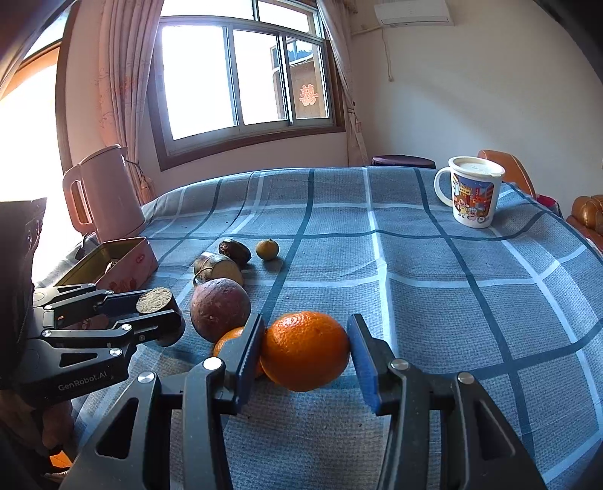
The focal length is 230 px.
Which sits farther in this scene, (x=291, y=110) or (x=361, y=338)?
(x=291, y=110)

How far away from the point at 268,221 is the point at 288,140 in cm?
152.3

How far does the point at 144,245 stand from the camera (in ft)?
0.875

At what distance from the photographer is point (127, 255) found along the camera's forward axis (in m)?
0.235

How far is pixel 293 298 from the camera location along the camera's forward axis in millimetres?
211

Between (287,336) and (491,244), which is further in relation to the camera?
(491,244)

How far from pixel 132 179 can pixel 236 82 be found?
97.4 cm

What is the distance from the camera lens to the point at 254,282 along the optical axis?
239mm

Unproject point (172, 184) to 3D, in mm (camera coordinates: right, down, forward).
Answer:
(-736, -422, 1097)

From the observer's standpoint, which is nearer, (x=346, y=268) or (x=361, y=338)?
(x=361, y=338)

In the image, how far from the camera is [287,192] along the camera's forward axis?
0.426m

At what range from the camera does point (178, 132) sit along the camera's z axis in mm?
1090

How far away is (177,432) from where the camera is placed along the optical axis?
9.8 centimetres

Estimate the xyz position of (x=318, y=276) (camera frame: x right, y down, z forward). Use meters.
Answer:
(0.015, 0.018, 0.236)

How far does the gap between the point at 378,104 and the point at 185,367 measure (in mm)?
2699

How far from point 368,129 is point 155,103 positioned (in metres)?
2.153

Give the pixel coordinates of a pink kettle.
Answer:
(104, 192)

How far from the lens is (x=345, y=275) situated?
23.1 cm
